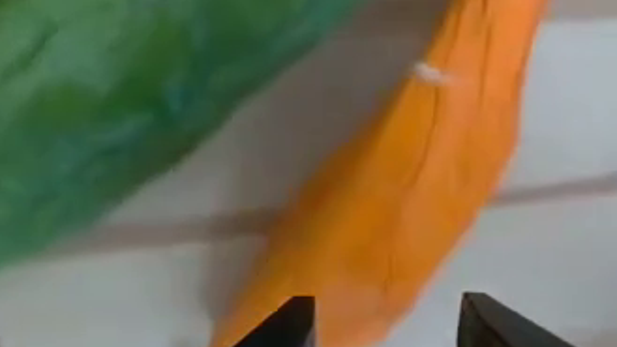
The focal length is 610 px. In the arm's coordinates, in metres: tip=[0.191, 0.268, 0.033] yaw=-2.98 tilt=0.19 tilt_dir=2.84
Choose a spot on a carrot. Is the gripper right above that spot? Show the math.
Carrot: pixel (407, 196)
Spot straight below the gripper: (365, 266)
Offset right in the picture ~ 0.008 m
Offset up in the picture ~ 0.015 m
Picture right, in the arm's axes = (cos(yaw), sin(yaw)) = (cos(-2.98), sin(-2.98)) = (-0.987, -0.161)
Picture up, in the arm's axes = (-sin(yaw), cos(yaw)) = (0.161, -0.987)
Move = offset right * picture right + offset up * picture up = 0.008 * (-0.987, -0.161) + 0.015 * (0.161, -0.987) = (-0.005, -0.016) m
Target = tip + move = (0.191, 0.268) + (-0.005, -0.016) = (0.186, 0.252) m
Distance to move = sqrt((-0.005)**2 + (-0.016)**2) = 0.017 m
Lined up (within 0.02 m)? 0.017 < 0.02, so yes
